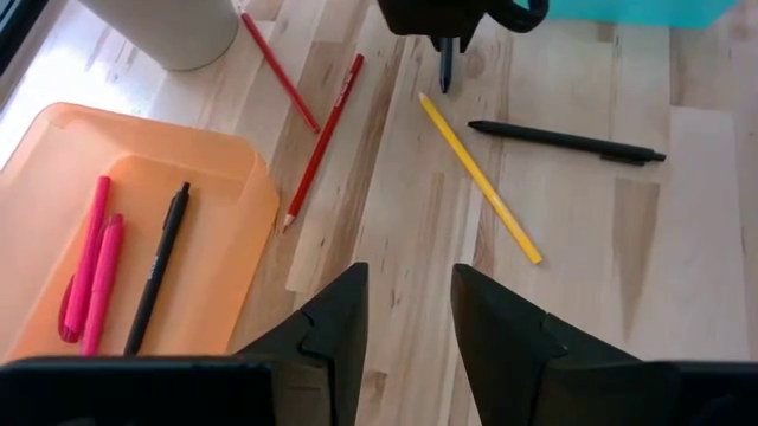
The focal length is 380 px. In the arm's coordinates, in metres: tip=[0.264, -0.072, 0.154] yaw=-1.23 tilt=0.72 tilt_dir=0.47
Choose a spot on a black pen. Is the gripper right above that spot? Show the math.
Black pen: at (160, 266)
Spot straight below the gripper: (425, 330)
Error right in the image ~ -0.204 m
Error up in the image ~ 0.050 m
Image right, in the arm's axes = (cos(yaw), sin(yaw)) = (cos(-1.23), sin(-1.23)) = (0.334, -0.942)
Image up, in the arm's axes = (-sin(yaw), cos(yaw)) = (0.942, 0.334)
Move = error right * image right + error up * image up = -0.204 * (0.334, -0.942) + 0.050 * (0.942, 0.334) = (-0.021, 0.209) m
New position = tip + move = (0.264, -0.072) + (-0.021, 0.209) = (0.243, 0.137) m
Length of the move = sqrt((-0.021)**2 + 0.209**2) = 0.210 m
Lined up (within 0.02 m)? 0.210 >= 0.02, so no
